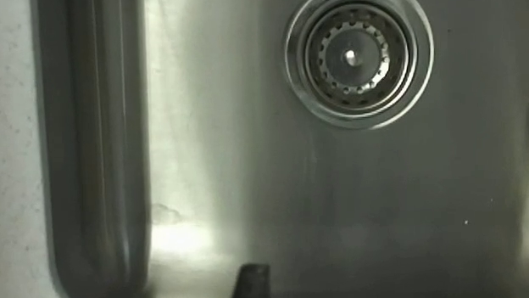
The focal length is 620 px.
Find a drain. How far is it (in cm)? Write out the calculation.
Pixel: (359, 42)
Endpoints: (286, 54), (431, 54)
Size in pixels = 431 − 286 = 145 px
Real size ≈ 11.7 cm
Distance = focal length × real size ÷ size in pixels = 620 × 11.7 ÷ 145 = 50.0 cm
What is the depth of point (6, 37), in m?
0.321
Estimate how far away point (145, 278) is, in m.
0.490
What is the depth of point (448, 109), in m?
0.506
